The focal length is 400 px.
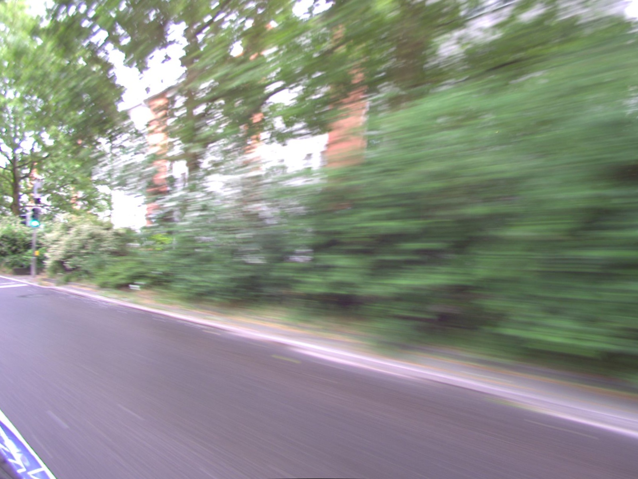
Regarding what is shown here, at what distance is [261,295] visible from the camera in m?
7.97

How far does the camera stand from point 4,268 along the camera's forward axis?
20045 mm

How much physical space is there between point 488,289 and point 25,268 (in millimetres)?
22260

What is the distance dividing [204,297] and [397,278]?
194 inches

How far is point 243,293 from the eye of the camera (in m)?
7.59

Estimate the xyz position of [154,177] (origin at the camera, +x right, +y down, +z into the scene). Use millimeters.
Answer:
(-3755, -1373, 9060)

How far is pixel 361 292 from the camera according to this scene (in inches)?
241

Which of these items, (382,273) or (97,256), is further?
(97,256)

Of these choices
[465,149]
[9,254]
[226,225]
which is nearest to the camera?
[465,149]

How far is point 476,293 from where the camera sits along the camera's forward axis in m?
5.00

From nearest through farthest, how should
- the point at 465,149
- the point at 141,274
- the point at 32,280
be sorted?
the point at 465,149, the point at 141,274, the point at 32,280

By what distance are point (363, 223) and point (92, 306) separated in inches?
307

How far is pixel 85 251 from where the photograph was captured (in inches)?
517

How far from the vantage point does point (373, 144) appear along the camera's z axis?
479 centimetres

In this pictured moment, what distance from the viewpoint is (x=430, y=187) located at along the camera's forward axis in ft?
15.8

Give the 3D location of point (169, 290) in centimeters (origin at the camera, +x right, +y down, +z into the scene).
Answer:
(-358, 119, 952)

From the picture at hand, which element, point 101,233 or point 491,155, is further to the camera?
point 101,233

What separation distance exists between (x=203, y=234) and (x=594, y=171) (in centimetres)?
649

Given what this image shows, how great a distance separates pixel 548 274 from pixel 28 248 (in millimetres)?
24149

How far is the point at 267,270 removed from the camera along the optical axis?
794 centimetres

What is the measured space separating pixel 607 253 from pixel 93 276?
13230 millimetres

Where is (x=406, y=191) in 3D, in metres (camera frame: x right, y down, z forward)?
(1.04, -0.55, 4.70)

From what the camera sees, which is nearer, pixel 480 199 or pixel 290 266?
pixel 480 199
